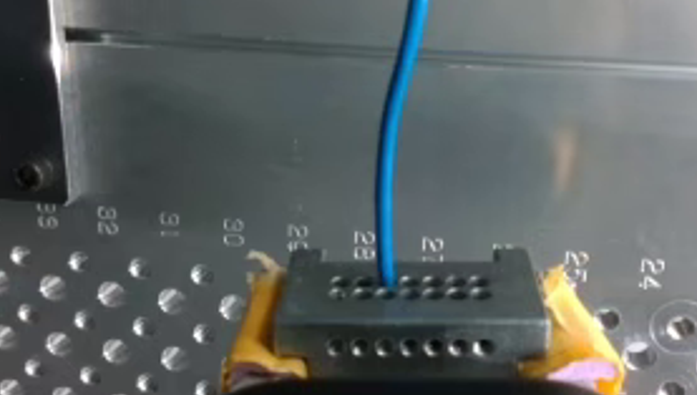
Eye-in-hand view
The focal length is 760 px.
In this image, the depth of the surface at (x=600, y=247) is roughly 8.0 inches.
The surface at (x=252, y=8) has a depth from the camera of 8.1 inches.
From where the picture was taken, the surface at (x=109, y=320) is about 9.7 inches away.
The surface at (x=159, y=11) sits 8.4 inches from the camera.
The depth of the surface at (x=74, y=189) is 9.1 inches.
